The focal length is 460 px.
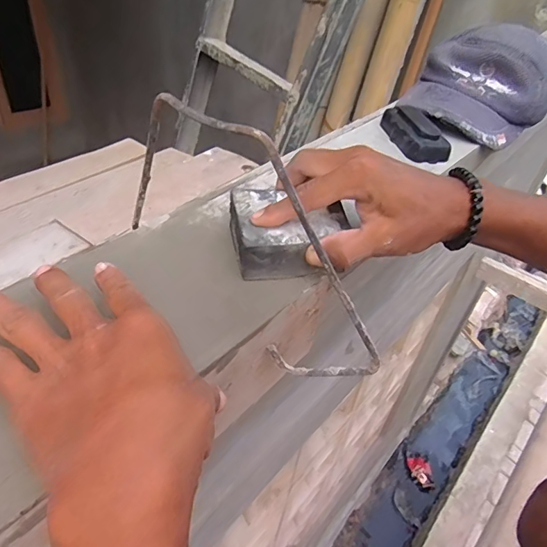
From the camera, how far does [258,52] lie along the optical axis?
167.7 cm

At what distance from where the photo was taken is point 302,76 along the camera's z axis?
100.2 centimetres

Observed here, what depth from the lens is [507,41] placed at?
0.576 m

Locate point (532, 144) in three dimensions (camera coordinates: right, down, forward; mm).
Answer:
(659, -327, 1163)

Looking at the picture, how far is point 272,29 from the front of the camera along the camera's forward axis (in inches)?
63.32

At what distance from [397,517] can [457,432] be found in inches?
25.31

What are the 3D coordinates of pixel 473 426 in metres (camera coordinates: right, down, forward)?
(1.124, 0.859, 2.569)

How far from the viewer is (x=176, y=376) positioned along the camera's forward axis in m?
0.202

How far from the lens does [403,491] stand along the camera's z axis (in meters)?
2.367

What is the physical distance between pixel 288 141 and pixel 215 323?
33.98 inches

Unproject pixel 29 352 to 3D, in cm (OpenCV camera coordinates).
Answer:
(-12.2, 4.0, 23.0)

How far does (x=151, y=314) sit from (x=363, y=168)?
0.549ft

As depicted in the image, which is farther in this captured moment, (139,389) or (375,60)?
(375,60)

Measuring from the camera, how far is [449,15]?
4.202 ft

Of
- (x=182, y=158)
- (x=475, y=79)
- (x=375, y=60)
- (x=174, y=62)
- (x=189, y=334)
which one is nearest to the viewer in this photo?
(x=189, y=334)

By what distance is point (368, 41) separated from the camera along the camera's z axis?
3.908ft

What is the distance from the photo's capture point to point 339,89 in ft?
4.200

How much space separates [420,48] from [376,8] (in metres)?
0.225

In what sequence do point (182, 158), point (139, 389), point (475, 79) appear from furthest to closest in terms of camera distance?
point (182, 158) > point (475, 79) > point (139, 389)

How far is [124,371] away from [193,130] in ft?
4.356

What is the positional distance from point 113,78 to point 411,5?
6.227 feet
